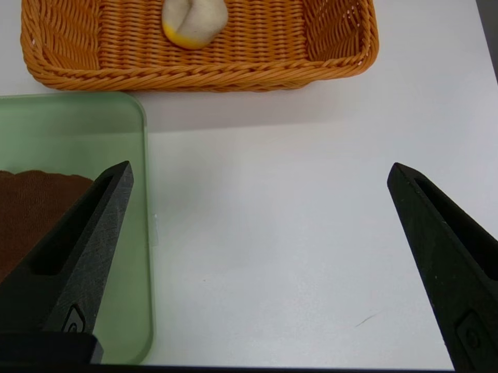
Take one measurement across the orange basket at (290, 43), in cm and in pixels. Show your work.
True size ≈ 29.2 cm
Edges: (21, 45), (378, 45)
Apparent size = 378 − 21 = 357 px
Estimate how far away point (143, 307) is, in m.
0.31
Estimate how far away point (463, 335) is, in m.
0.08
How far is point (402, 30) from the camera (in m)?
0.40
